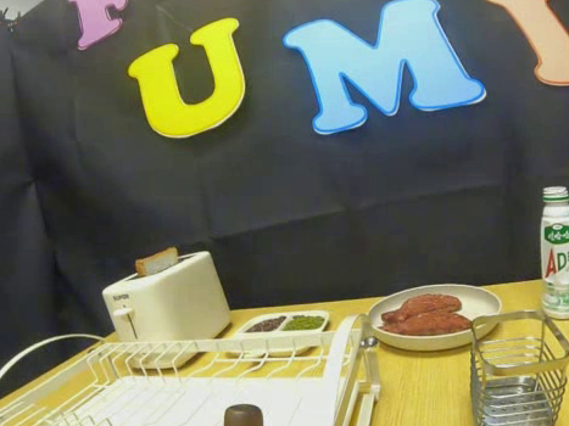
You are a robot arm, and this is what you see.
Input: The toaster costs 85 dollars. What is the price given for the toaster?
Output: The toaster's given price is 85 dollars.
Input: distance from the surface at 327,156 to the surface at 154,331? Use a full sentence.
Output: The distance from the surface at 327,156 to the surface at 154,331 is 47.8 cm.
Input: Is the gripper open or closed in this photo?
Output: It isn't possible to tell, because the gripper's fingers can't be clearly seen.
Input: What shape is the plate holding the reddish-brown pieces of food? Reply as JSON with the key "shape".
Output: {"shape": "round"}
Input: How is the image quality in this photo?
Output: The image is fairly well lit but a little soft, with fine details looking slightly smeared.
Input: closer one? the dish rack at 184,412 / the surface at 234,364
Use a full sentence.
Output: Looking at the dish rack at 184,412 and the surface at 234,364, what sits nearer the lens is the dish rack at 184,412.
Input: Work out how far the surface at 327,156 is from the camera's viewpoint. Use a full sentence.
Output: The range from the camera to the surface at 327,156 is 76.1 cm.
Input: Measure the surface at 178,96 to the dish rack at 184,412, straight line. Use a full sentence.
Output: distance from the surface at 178,96 to the dish rack at 184,412 is roughly 73.9 cm
